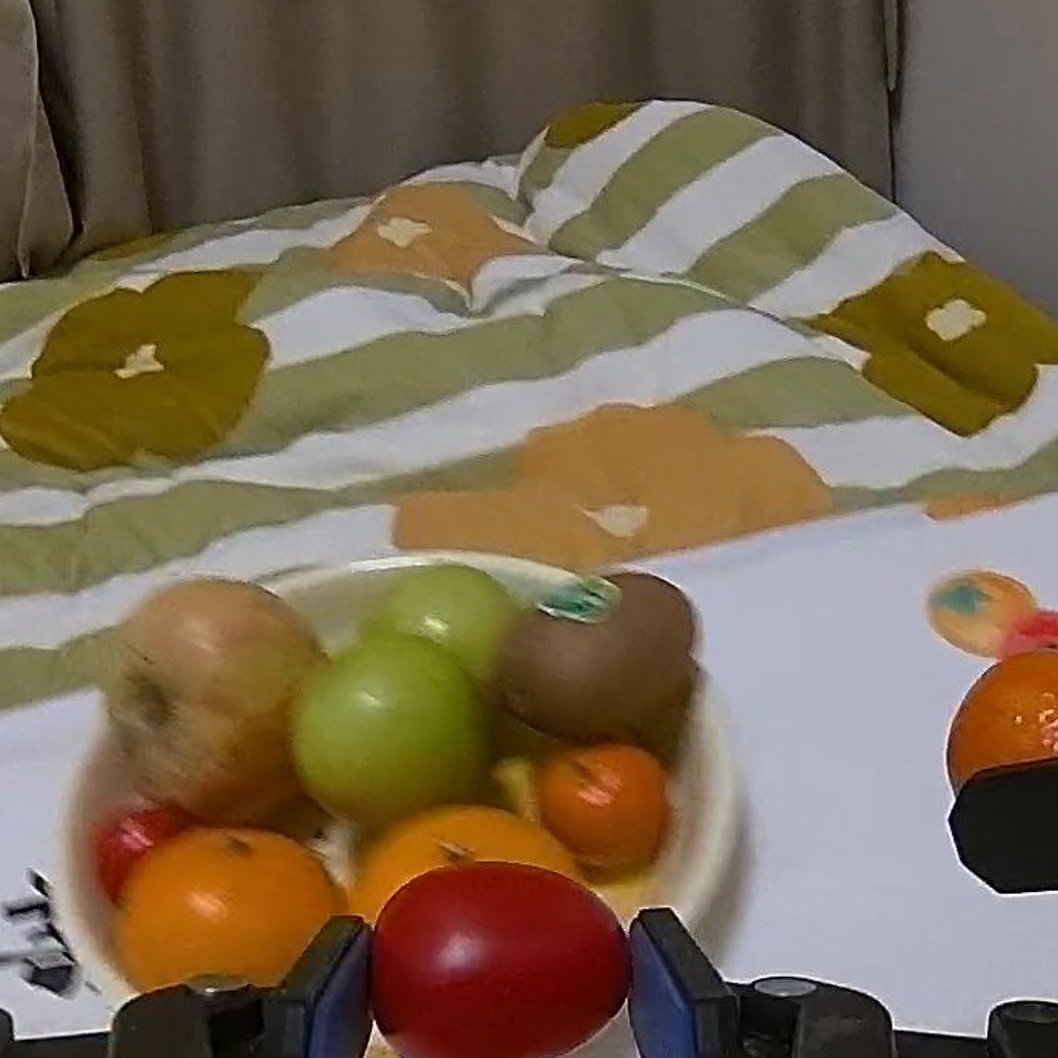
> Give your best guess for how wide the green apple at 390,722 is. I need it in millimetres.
Close to 52 millimetres.
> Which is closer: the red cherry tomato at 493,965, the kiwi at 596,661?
The closer one is the red cherry tomato.
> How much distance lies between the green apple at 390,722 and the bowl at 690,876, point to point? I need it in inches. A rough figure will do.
About 3 inches apart.
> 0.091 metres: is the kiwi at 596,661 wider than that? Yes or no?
no
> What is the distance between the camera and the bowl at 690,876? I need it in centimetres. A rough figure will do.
Roughly 29 centimetres.
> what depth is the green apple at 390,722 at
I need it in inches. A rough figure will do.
Close to 12 inches.
